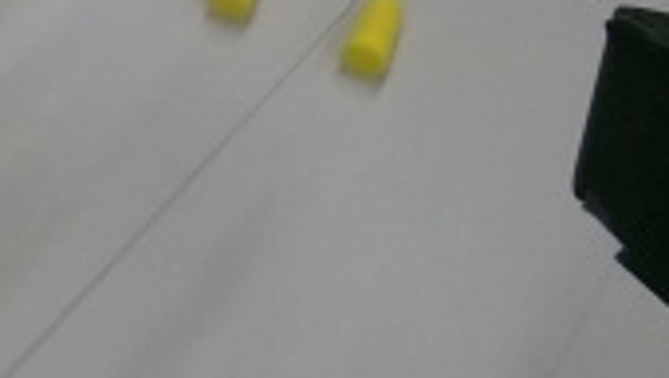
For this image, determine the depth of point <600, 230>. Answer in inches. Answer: Maybe 9.0 inches.
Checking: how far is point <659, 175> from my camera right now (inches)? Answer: The camera is 3.6 inches from point <659, 175>.
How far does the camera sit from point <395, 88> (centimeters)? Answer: About 23.5 centimeters from the camera.
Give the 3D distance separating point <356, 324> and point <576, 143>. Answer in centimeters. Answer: About 8.2 centimeters, straight-line.
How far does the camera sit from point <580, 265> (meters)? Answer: The camera is 0.224 meters from point <580, 265>.
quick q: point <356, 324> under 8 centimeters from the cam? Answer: nope
